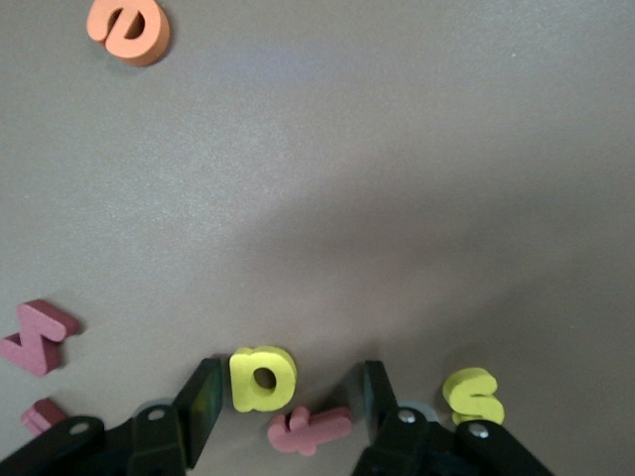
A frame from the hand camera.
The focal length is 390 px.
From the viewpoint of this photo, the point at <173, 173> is 15 cm away.
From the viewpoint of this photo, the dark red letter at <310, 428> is 15 cm away.
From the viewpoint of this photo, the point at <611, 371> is 15 cm away.
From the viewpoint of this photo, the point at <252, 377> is 15 cm away.
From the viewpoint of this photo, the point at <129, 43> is 14 cm away.
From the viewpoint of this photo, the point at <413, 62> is 15 cm away.
